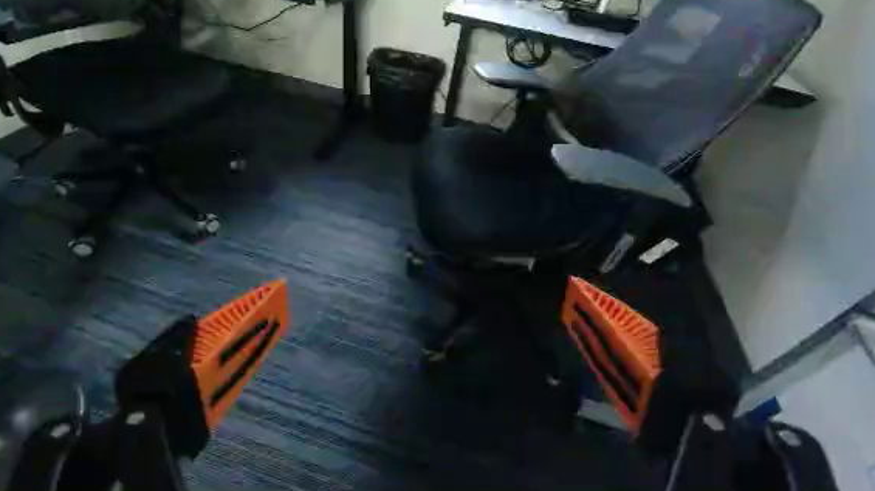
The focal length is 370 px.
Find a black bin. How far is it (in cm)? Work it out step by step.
Position in the image: (406, 79)
Edges: (390, 139), (409, 53)
Span in the image = sqrt((409 - 390)^2 + (139 - 53)^2) = 88 px
Physical span: about 43.1 cm
Depth = focal length * physical span / span in the image = 370 * 43.1 / 88 = 181.2 cm
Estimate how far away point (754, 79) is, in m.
0.61
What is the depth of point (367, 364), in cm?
105.6
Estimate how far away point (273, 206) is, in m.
1.47
